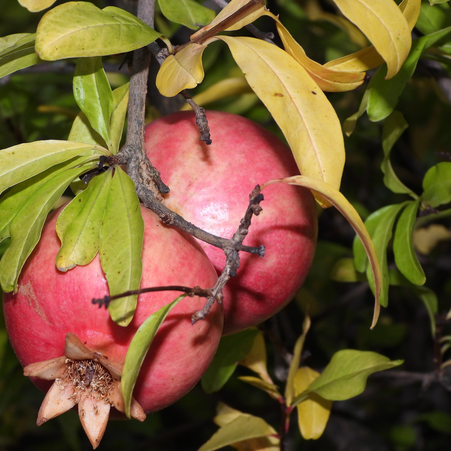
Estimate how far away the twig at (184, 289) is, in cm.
88.5
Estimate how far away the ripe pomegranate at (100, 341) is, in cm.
94.6
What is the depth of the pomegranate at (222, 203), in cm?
92.3
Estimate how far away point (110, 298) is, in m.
0.883
